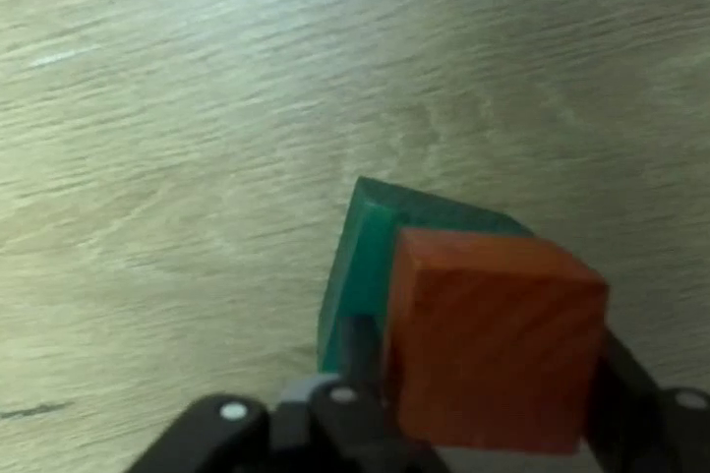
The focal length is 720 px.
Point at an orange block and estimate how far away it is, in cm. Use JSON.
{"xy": [498, 301], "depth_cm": 13.9}
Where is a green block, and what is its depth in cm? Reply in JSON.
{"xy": [387, 207], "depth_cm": 17.5}
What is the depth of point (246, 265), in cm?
22.8
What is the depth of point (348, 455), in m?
0.10
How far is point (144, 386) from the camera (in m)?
0.24
